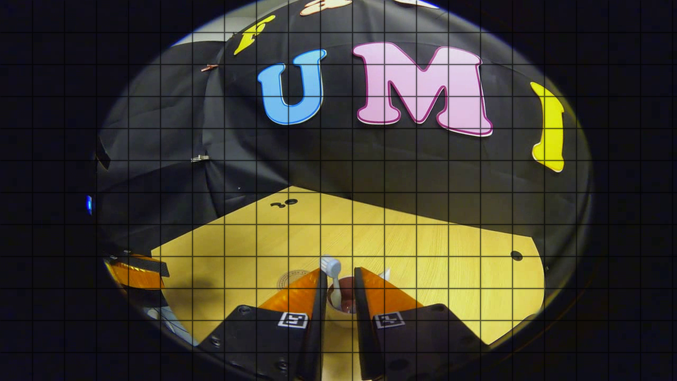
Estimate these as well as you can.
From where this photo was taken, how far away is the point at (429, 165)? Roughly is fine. Close to 16 inches.
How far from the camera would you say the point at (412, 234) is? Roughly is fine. That's 17 inches.
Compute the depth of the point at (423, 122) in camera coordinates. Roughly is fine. The point at (423, 122) sits about 14 inches away.
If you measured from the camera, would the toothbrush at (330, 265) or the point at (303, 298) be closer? It looks like the point at (303, 298) is nearer.
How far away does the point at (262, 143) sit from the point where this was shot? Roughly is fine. 28 inches from the camera.
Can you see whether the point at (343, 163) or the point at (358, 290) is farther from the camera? The point at (343, 163) is further away.
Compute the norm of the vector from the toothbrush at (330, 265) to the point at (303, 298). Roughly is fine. Straight line: 2 inches.
